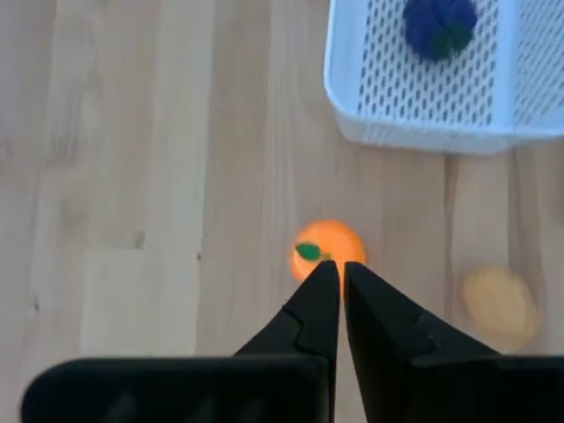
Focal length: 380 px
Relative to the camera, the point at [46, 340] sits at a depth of 312mm.
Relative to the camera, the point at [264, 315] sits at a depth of 293mm.
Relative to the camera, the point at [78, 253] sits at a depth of 317mm.
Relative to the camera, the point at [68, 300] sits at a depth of 314mm.
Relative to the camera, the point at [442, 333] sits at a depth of 64mm.
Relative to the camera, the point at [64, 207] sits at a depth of 323mm.
